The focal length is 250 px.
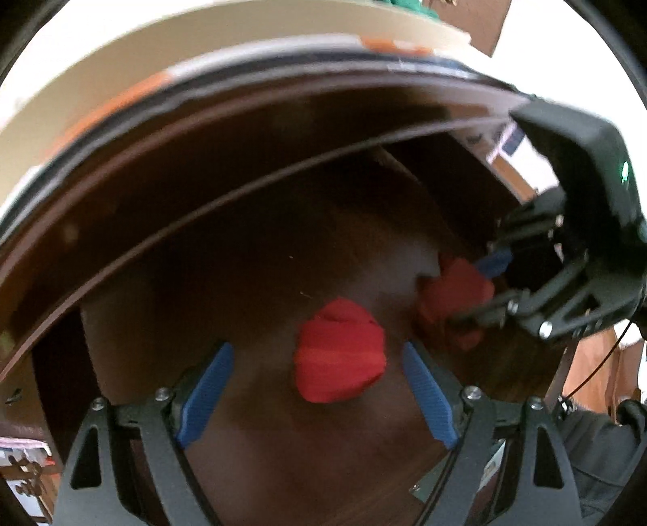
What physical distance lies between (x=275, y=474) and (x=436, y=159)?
0.314 m

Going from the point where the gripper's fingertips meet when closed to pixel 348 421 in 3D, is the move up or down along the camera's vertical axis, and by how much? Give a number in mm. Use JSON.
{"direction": "down", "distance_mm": 61}

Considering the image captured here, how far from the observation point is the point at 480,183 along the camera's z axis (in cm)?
18.6

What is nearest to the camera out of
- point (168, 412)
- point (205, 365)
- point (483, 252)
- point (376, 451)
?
point (168, 412)

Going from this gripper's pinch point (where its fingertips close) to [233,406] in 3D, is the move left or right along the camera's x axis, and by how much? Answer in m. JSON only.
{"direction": "left", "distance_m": 0.054}

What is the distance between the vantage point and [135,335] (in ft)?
0.496

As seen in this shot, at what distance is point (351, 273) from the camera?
0.626 feet

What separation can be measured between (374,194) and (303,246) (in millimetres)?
95

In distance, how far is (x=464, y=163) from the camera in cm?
19.3

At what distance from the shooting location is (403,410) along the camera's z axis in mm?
147

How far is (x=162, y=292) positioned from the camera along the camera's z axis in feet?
0.555

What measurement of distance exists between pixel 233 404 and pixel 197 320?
0.065m

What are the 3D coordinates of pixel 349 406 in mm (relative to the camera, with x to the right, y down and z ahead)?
(22, 86, 148)

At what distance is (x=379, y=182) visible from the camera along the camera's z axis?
0.791ft

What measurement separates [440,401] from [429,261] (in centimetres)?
15.5

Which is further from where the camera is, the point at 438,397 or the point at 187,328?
the point at 187,328

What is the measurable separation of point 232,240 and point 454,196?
0.221 m

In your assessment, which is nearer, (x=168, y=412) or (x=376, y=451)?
(x=168, y=412)

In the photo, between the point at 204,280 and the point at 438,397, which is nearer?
the point at 438,397

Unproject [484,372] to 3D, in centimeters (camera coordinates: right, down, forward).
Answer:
(14.0, 8.0, 16.1)

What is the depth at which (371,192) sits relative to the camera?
23.2cm

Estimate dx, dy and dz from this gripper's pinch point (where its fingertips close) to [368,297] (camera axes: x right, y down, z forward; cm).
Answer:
(4.0, -1.9, 5.3)

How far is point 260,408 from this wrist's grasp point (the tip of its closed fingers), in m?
0.063

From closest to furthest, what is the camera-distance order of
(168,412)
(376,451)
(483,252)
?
(168,412) → (376,451) → (483,252)

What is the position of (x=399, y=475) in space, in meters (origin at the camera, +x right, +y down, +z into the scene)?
(0.058, 0.138, 0.124)

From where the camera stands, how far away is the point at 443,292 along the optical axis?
158 millimetres

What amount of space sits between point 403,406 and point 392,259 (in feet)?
0.383
